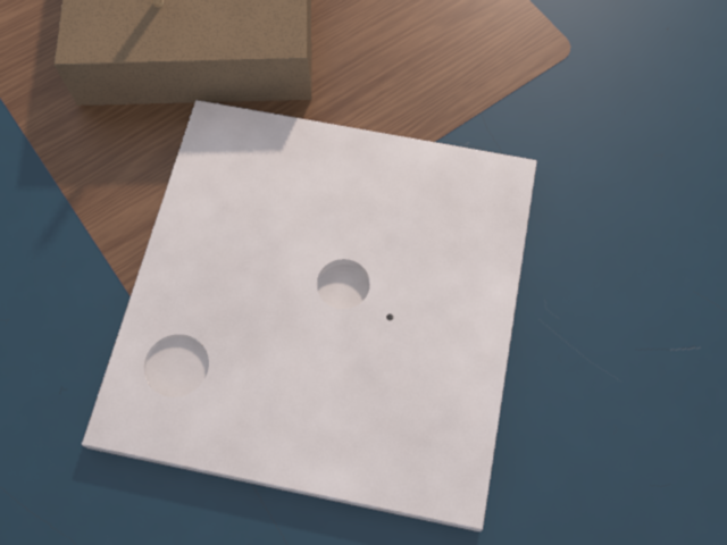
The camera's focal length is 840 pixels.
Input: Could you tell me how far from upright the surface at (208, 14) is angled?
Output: 90°
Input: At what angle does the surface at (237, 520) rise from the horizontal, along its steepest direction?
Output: 0°
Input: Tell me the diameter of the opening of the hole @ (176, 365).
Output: 1.3 inches
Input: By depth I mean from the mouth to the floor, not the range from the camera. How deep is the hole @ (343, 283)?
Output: 0.3 inches
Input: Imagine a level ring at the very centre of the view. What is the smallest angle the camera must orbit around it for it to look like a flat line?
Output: 68°
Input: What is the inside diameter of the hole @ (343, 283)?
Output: 1.1 inches
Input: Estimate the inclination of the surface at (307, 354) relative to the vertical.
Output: 90°
